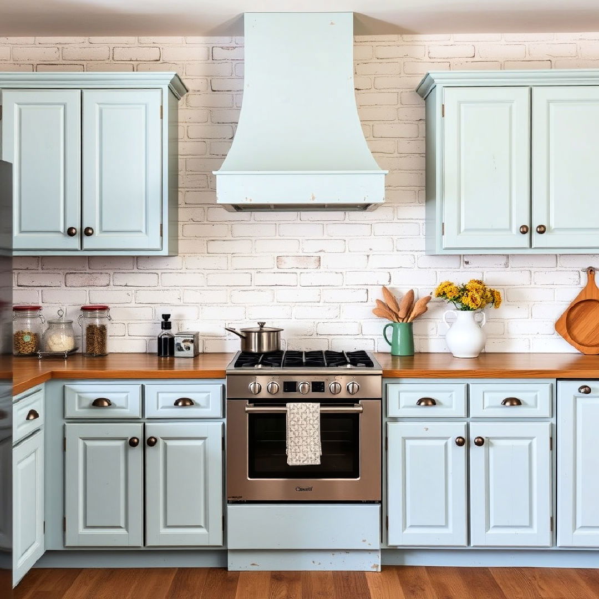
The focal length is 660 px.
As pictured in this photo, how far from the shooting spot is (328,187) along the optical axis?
296 cm

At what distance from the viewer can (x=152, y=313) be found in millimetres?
3568

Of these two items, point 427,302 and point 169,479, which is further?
point 427,302

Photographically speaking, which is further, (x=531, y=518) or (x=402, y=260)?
(x=402, y=260)

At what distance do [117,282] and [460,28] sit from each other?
2258mm

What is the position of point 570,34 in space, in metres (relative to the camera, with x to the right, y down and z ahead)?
(1.45, -1.42, 3.51)

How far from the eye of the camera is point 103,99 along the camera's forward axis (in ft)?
10.5

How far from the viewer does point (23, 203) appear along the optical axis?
10.5 ft

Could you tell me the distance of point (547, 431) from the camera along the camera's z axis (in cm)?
292

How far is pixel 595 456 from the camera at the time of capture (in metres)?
2.91

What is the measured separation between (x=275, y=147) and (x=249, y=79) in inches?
15.3

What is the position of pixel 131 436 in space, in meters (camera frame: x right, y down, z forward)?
(-0.75, 0.61, 2.93)

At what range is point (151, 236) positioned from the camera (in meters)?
3.23

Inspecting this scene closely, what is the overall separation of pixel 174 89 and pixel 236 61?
0.41m

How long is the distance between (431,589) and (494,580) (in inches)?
11.8

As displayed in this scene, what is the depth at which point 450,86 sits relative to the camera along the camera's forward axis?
320cm

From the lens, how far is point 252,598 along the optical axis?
2.70 m

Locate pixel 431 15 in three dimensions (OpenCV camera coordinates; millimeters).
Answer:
(649, -1399, 3240)

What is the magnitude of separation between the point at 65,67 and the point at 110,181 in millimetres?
807

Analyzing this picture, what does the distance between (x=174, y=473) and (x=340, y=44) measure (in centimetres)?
215
